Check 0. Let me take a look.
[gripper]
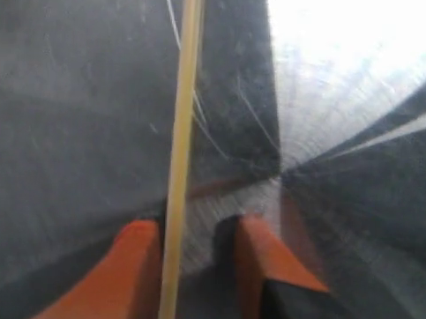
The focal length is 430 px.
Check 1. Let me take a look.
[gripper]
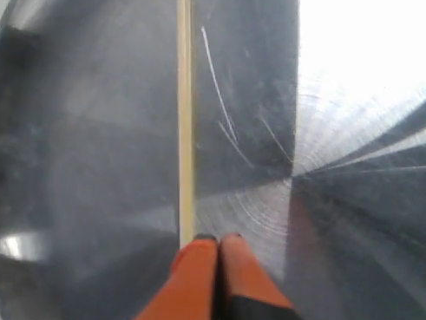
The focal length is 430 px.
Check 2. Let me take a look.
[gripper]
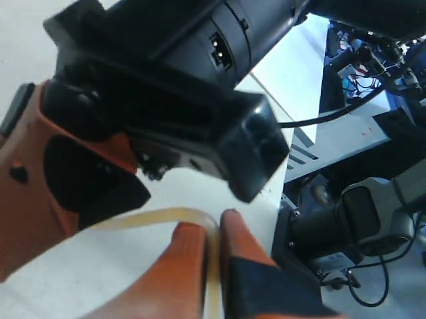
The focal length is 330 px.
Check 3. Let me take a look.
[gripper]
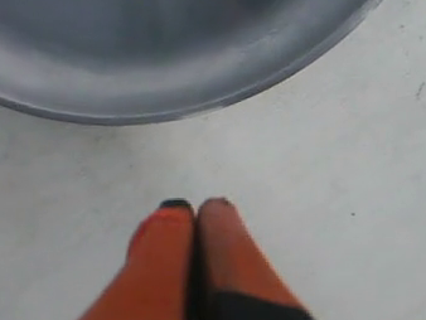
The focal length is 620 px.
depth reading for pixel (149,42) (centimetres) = 24.9
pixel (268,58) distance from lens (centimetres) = 24.4
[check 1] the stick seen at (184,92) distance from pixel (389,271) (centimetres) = 10.7
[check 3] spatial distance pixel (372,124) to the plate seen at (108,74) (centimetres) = 11.0
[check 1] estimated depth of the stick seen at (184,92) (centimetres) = 17.6
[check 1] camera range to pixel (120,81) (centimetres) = 17.9
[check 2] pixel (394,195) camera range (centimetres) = 48.7
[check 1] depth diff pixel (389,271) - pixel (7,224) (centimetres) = -2.6
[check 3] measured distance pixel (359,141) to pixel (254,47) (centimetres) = 5.9
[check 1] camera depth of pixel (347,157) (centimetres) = 16.7
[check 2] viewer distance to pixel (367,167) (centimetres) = 253.0
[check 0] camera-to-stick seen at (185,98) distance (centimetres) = 12.7
